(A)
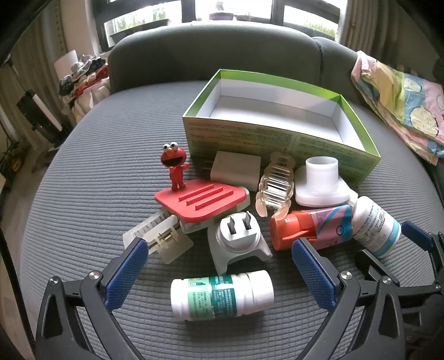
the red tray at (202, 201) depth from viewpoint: 0.15 m
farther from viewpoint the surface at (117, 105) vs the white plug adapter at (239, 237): the surface at (117, 105)
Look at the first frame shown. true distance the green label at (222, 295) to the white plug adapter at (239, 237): 0.05 m
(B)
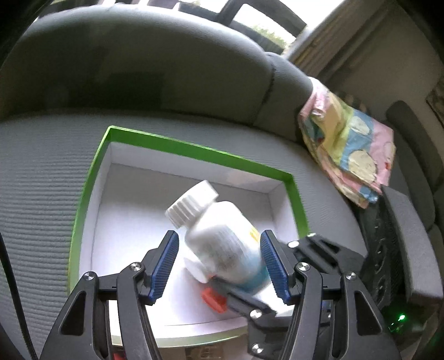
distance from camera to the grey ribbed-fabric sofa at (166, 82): 0.30 m
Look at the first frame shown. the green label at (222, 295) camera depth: 0.11 m
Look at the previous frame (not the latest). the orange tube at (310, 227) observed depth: 0.13 m
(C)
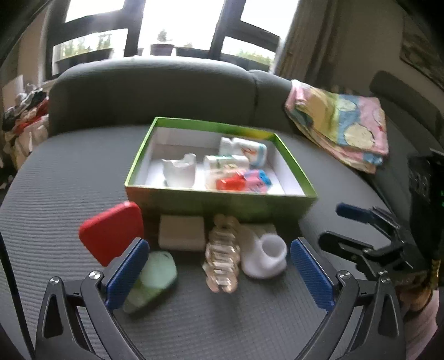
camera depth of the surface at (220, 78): 0.49 m
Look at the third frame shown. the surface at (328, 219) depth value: 0.31 m
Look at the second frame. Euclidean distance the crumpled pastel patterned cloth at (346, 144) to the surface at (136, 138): 0.77 m
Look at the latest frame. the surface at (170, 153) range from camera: 0.35 m
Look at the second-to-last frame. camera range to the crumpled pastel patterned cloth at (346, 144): 0.58 m
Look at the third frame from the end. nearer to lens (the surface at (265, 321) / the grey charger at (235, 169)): the surface at (265, 321)
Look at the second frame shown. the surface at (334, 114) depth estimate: 0.53 m
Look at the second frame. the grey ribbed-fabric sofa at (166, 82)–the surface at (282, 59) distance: 0.39 m
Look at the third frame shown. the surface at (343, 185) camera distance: 0.45 m
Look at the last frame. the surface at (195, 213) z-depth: 0.23 m
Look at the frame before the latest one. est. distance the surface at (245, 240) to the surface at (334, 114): 0.69 m
